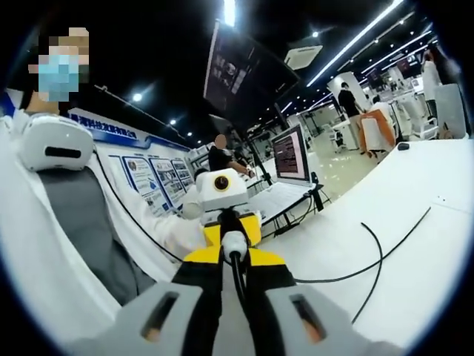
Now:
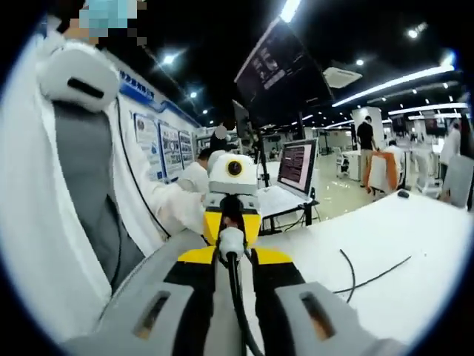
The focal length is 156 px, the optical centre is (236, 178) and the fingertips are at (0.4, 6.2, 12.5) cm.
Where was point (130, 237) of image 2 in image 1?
[145, 273]
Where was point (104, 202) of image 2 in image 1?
[111, 247]
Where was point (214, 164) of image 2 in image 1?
[202, 185]
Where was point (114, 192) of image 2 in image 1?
[118, 236]
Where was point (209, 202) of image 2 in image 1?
[207, 220]
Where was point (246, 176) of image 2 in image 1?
[234, 187]
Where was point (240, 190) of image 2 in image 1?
[232, 201]
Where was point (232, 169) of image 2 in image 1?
[220, 184]
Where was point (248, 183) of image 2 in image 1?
[238, 193]
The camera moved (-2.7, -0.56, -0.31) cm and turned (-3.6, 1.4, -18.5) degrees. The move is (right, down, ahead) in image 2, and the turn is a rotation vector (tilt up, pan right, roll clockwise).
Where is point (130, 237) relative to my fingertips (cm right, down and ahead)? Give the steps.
In image 1: (145, 273)
Lens distortion: too large to triangulate
Estimated depth ~ 21.9 cm
Right of the camera ~ -19.1 cm
Down from the camera ~ 10.7 cm
Offset = (right, down, depth) - fingertips = (-19.1, 10.7, 21.9) - (0.4, 6.2, 12.5) = (-19.5, 4.5, 9.4) cm
Between the fingers? no
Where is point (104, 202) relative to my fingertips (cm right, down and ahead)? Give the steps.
In image 1: (111, 247)
Lens distortion: too large to triangulate
Estimated depth ~ 18.0 cm
Right of the camera ~ -21.2 cm
Down from the camera ~ 3.8 cm
Offset = (right, down, depth) - fingertips = (-21.2, 3.8, 18.0) - (0.4, 6.2, 12.5) = (-21.6, -2.4, 5.5) cm
Between the fingers? no
